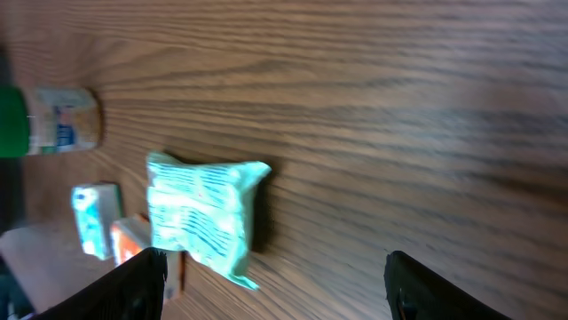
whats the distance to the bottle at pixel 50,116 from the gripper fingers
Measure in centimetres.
27.6
